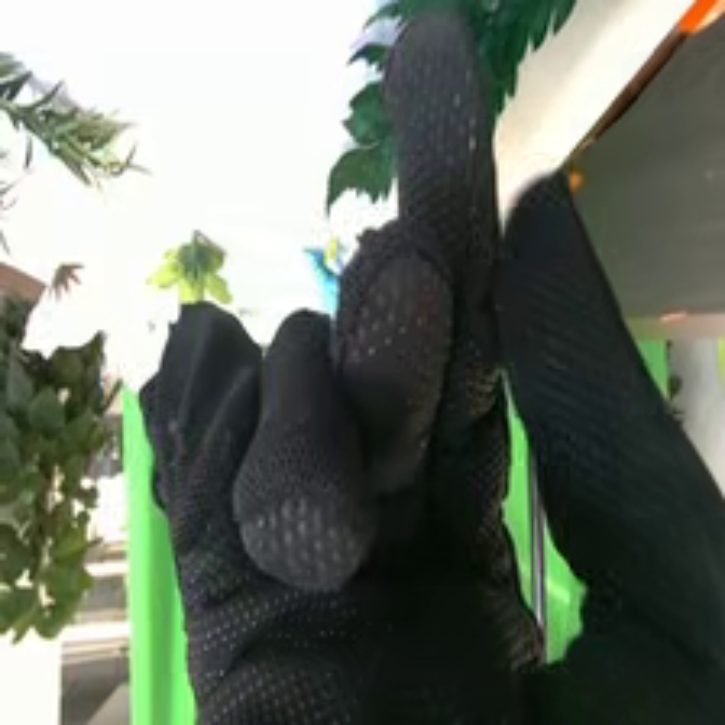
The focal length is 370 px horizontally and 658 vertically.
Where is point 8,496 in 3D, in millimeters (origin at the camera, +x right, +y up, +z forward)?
(-2264, -486, 2297)

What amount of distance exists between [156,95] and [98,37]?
0.73 inches

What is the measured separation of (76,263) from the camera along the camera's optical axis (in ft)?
0.633

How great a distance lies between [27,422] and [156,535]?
1759mm

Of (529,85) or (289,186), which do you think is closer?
(529,85)

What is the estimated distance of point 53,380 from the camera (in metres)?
2.470

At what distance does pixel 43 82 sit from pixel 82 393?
3.078 metres

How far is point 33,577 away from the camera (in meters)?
2.397

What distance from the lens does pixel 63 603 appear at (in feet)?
8.201

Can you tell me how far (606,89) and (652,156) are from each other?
4.5 centimetres

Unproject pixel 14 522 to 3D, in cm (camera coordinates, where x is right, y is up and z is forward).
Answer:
(-229.9, -59.8, 237.5)

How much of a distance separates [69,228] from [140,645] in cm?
141.4

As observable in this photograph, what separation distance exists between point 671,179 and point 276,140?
17.4 cm

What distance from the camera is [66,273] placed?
0.626 feet

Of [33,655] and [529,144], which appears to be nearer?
[529,144]

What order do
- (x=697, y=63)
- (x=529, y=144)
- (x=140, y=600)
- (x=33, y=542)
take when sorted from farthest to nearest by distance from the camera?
(x=33, y=542) > (x=140, y=600) > (x=529, y=144) > (x=697, y=63)

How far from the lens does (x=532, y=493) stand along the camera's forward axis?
531 mm

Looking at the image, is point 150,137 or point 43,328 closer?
point 150,137

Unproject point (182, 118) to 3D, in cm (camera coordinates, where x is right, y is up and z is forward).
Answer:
(-6.5, 4.8, 12.9)

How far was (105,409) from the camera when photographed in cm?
274.5

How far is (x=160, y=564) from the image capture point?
1.300 m

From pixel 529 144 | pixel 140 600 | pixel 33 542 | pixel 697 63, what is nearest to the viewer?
pixel 697 63

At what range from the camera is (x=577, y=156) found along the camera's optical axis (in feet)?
0.506
